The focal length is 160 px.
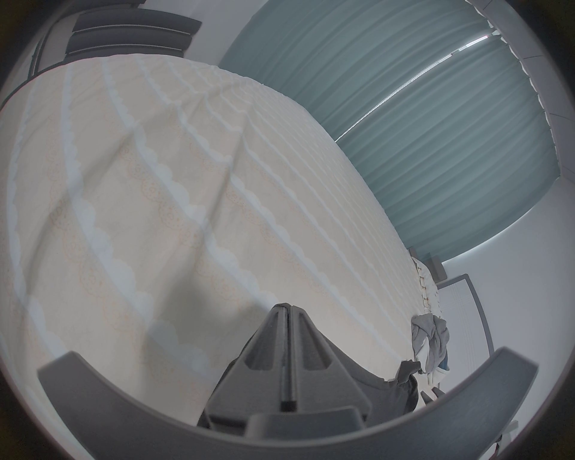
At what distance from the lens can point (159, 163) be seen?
12.0cm

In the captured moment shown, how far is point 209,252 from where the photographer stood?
0.407ft

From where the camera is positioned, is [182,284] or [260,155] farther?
[260,155]

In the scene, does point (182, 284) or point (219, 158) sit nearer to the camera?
point (182, 284)

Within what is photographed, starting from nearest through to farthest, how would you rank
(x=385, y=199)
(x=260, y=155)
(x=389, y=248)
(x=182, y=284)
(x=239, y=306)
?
1. (x=182, y=284)
2. (x=239, y=306)
3. (x=260, y=155)
4. (x=389, y=248)
5. (x=385, y=199)

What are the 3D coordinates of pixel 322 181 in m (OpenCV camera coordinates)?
(0.086, -0.118, 0.367)

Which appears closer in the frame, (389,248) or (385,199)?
(389,248)

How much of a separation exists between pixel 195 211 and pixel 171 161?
0.067 m

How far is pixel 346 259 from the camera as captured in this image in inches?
10.83

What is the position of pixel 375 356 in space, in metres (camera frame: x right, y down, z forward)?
(0.158, 0.227, 0.207)

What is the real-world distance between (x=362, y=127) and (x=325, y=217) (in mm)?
1247

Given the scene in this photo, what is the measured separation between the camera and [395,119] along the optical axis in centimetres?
90.8

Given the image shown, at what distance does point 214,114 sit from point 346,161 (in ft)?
2.462

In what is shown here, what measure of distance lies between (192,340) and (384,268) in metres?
0.483

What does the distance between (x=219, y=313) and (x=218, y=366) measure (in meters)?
0.041

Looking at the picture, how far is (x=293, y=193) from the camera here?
0.833ft

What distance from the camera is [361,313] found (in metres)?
0.234

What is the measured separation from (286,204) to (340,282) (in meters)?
0.147

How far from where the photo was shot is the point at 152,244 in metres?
0.093

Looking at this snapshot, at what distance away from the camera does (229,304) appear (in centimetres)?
11.6

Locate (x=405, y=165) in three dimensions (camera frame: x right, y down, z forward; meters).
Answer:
(0.998, -0.542, 1.054)

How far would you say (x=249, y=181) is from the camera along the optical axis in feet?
0.645

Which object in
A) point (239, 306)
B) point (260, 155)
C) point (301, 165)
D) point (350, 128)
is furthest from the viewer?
point (350, 128)
